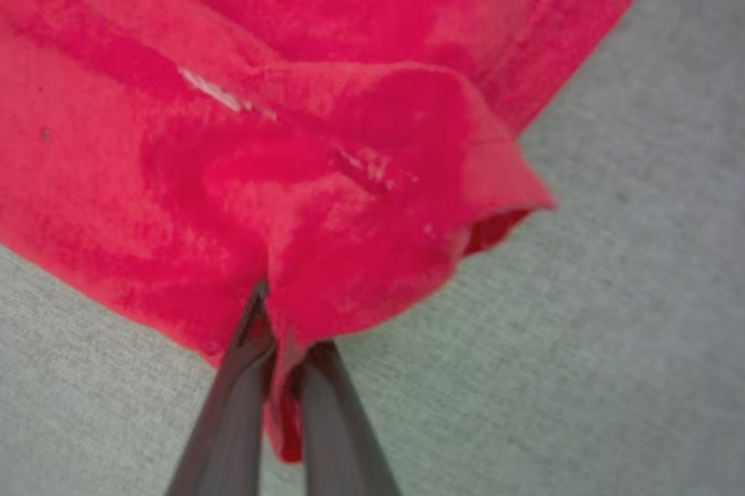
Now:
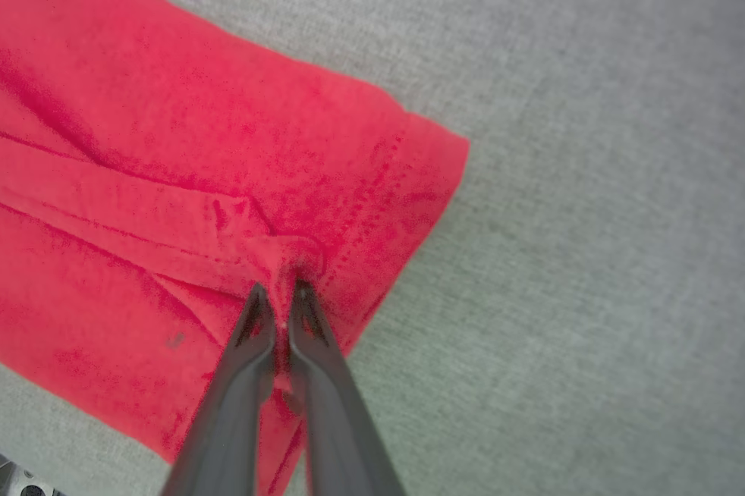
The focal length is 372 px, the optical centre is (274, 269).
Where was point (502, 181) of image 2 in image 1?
[526, 402]
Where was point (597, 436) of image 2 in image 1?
out of view
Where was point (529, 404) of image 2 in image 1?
out of view
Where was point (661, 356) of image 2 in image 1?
out of view
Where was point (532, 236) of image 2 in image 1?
[548, 450]
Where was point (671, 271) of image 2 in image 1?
[673, 484]
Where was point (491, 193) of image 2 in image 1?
[514, 411]
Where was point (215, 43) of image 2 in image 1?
[242, 251]
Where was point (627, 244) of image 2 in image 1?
[636, 461]
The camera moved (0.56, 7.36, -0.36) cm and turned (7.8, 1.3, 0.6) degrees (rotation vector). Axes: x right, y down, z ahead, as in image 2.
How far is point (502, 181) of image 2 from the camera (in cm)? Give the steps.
In image 1: (526, 402)
Lens distortion: small
With the camera's turn undone = (526, 402) rotated by (-7.8, -1.3, -0.6) degrees = (530, 457)
Shift in y = 457 - 181 = 276 px
Pixels from centre = 457 - 269 = 188 px
Depth = (focal length × move down - pixels from centre × move ahead) / shift = (372 × 7.36 - 188 × (-0.36)) / 276 = (2737.92 - (-67.68)) / 276 = 2805.6 / 276 = 10.2 cm
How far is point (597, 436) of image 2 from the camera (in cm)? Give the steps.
In image 1: out of view, so can't triangulate
Depth by eye ≈ 10.2 cm
